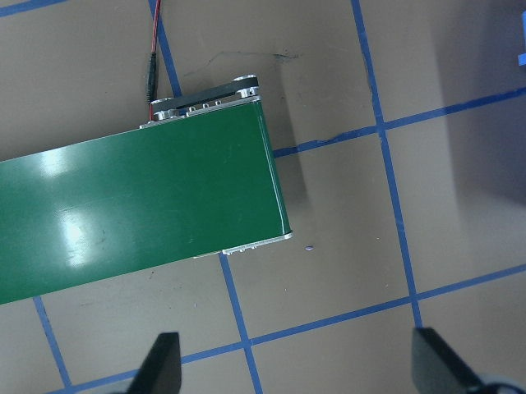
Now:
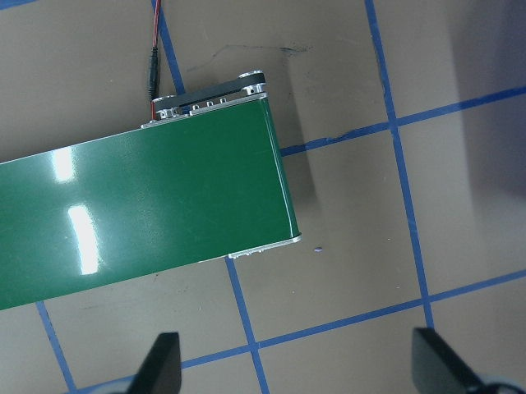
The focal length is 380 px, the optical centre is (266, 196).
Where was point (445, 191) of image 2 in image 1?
[431, 192]
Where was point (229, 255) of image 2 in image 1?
[223, 251]
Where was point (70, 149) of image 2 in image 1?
[69, 148]
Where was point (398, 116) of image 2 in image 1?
[385, 120]
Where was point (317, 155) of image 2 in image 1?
[308, 157]
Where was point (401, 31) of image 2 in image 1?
[388, 39]
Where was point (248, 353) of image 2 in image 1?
[241, 350]
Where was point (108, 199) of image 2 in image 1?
[107, 197]
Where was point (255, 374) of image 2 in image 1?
[247, 371]
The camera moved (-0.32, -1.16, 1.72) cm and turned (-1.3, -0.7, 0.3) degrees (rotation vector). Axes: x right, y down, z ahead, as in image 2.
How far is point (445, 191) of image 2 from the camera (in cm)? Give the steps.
In image 1: (431, 192)
Lens distortion: small
With the camera's turn undone = (431, 192) rotated by (1.3, 0.7, -0.3) degrees = (437, 182)
Parallax in y = 182 - 191 = -9 px, too small to triangulate
Estimated depth ≈ 48.6 cm
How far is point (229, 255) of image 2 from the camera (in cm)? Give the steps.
In image 1: (223, 251)
Lens distortion: small
With the camera's turn undone = (223, 251) rotated by (1.3, 0.7, -0.3) degrees = (228, 242)
Parallax in y = 242 - 255 = -13 px
Pixels from centre = 242 - 196 = 46 px
Depth = (focal length * move down - pixels from centre * move ahead) / parallax = (380 * (-1.16) - 46 * 1.72) / (-13) = (-440.8 - 79.12) / (-13) = -519.92 / (-13) = 40.0 cm
